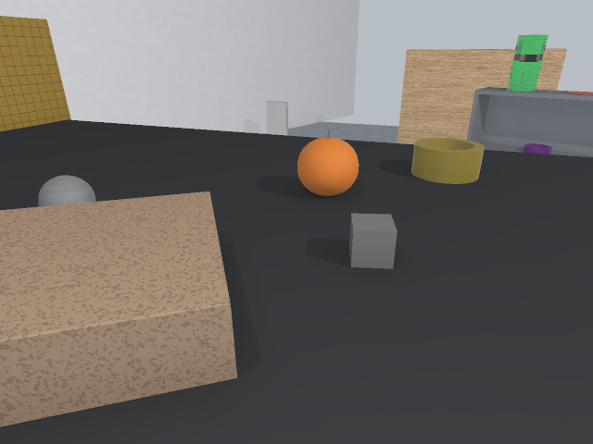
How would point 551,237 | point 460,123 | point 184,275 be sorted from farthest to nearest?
point 460,123
point 551,237
point 184,275

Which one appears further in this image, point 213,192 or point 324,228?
point 213,192

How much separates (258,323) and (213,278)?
2.61 inches

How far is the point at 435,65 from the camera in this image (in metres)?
2.454

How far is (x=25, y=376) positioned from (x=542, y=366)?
29.7 centimetres

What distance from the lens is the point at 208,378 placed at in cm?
22.7

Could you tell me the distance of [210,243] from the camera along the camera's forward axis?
0.905 feet

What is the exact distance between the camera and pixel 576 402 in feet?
0.708

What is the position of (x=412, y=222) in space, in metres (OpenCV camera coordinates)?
(0.135, 0.001, 0.444)

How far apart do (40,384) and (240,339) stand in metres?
0.116

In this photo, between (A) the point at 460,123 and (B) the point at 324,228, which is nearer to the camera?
(B) the point at 324,228

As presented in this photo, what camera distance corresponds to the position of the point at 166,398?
22.1 centimetres

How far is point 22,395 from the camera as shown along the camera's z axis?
0.654 feet

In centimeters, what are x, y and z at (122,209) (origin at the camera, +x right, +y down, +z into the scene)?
(-15.3, -1.1, 33.7)

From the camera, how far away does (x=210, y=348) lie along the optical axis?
8.62 inches

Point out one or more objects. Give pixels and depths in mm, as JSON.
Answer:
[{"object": "cube", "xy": [372, 240], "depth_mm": 340}]

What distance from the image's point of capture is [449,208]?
482 millimetres

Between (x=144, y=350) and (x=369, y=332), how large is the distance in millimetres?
149
